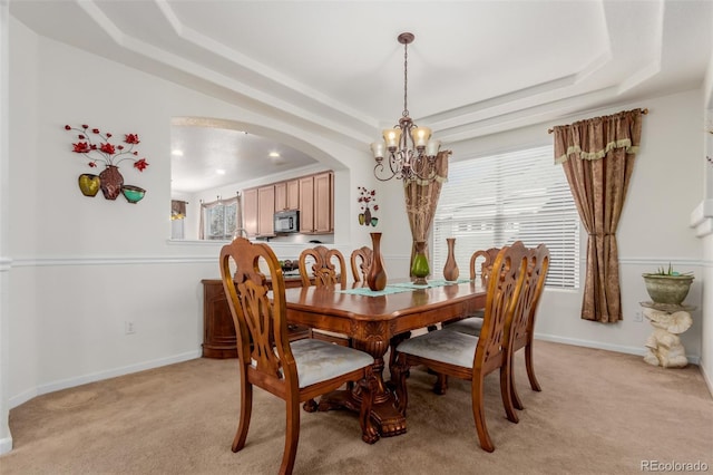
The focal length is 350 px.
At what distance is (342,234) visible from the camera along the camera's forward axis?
506 cm

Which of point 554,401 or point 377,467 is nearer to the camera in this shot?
point 377,467

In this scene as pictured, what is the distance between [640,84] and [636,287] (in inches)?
74.1

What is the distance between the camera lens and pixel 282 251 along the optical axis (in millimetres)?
4164

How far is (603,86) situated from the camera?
335 centimetres

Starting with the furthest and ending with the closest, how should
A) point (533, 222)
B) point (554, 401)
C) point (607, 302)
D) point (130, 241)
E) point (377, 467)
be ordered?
point (533, 222) > point (607, 302) > point (130, 241) > point (554, 401) > point (377, 467)

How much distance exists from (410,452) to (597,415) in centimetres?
124

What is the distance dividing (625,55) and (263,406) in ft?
12.3

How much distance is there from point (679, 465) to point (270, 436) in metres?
1.93

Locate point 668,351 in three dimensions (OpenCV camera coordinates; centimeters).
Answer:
(262, 96, 294)

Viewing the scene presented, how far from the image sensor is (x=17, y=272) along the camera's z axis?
2238mm

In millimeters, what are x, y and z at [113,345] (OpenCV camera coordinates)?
(-1890, 835, 2723)

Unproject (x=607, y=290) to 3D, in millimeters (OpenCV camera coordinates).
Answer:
(2487, 524, 3471)

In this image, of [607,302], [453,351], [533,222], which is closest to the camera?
[453,351]

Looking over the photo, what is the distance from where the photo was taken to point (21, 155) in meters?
2.29

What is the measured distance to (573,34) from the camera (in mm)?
2672

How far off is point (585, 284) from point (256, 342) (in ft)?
11.4

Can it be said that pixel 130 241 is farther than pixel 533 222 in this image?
No

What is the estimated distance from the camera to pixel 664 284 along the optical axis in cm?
293

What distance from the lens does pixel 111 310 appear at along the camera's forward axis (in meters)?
2.73

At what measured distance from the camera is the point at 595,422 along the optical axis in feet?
6.54

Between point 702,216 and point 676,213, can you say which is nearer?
point 702,216

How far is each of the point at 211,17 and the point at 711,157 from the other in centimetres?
409
